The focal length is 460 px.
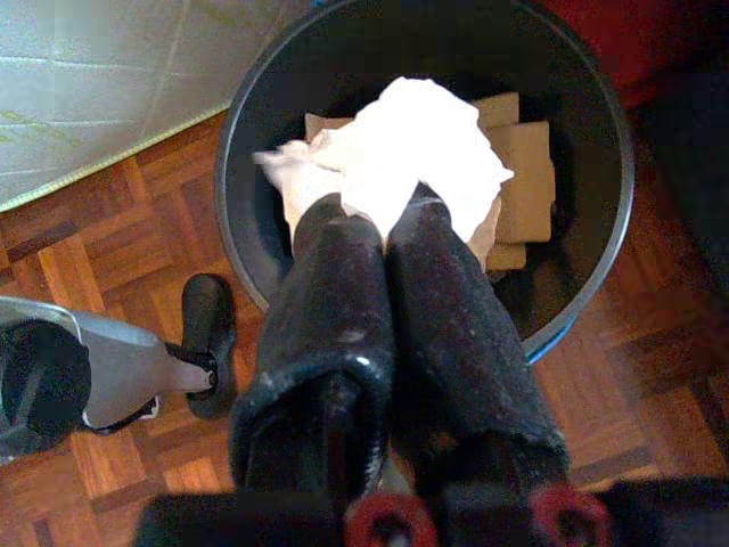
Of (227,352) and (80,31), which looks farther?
(227,352)

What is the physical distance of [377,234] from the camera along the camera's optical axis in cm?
6.9

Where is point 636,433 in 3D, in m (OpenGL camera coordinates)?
(0.330, -0.200, -0.558)

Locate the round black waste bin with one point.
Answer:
(592, 170)

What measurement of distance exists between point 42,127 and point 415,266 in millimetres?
625

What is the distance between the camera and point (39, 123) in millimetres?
520

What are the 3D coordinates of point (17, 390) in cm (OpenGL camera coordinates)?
(-20.7, -7.2, -27.4)

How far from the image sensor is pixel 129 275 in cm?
66.7

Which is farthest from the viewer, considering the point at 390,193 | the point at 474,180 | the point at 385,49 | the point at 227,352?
the point at 227,352

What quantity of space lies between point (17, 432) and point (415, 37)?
392 mm

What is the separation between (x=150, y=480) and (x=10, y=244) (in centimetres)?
41.4

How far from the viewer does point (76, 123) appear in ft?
1.810

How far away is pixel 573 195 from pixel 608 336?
29.3 cm

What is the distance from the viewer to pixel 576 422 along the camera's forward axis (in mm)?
568

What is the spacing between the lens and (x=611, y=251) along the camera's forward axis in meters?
0.298

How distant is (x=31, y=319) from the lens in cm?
29.9

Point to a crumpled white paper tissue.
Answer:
(417, 143)

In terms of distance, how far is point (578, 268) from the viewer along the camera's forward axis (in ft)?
1.055

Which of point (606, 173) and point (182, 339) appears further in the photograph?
point (182, 339)
